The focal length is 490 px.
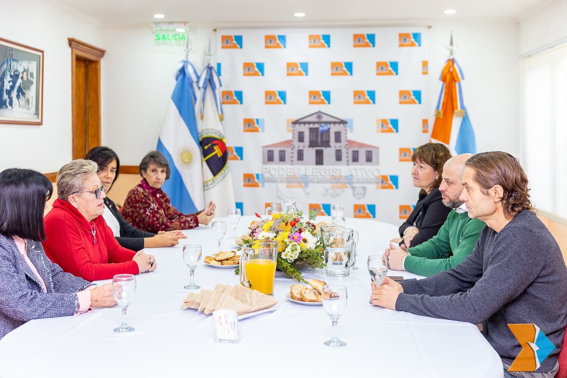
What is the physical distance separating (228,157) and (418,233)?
2788mm

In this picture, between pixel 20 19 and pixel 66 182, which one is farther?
pixel 20 19

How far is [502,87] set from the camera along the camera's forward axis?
477 cm

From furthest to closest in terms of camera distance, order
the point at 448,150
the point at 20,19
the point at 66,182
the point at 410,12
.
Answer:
the point at 410,12 > the point at 20,19 > the point at 448,150 > the point at 66,182

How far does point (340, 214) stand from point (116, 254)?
132 cm

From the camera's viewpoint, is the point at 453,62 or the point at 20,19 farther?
the point at 453,62

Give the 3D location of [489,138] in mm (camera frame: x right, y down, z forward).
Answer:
(2021, -499, 4809)

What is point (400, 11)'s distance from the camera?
4.36 metres

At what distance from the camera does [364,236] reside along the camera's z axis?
286 centimetres

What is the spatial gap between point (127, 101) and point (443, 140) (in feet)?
10.5

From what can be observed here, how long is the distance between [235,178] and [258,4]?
1726 millimetres

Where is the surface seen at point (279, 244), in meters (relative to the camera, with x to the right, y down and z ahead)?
(-0.01, 0.20, 1.80)

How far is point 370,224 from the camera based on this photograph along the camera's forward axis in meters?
3.28

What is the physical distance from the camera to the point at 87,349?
1222 mm

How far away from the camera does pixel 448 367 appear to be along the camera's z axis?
1.14 m

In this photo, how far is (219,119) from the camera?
16.0 feet

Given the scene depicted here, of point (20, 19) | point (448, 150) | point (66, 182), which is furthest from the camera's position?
point (20, 19)

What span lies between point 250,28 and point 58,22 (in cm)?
174

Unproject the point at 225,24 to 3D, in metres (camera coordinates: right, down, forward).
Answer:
(-0.57, -1.63, 4.84)

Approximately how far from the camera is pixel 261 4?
4117 millimetres

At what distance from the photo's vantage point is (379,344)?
126 cm

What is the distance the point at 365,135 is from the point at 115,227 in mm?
2880

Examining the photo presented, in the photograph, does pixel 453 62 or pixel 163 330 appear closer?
pixel 163 330
